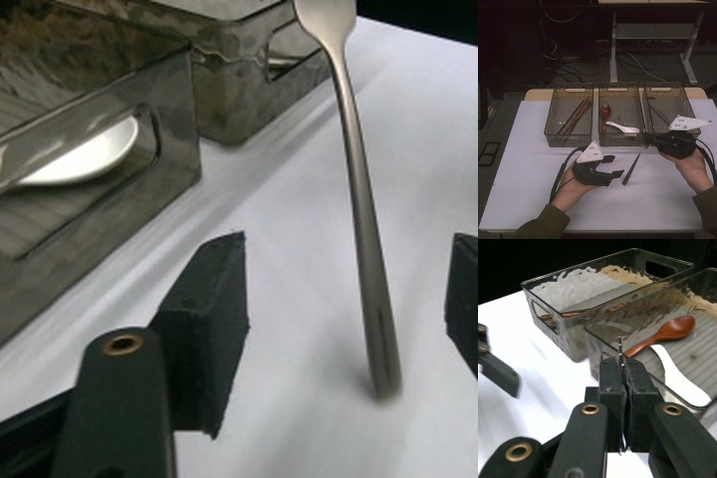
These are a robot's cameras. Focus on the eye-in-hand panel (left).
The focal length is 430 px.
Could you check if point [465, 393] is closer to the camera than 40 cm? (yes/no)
yes
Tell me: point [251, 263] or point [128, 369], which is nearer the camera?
point [128, 369]
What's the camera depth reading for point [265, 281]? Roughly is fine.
20 cm
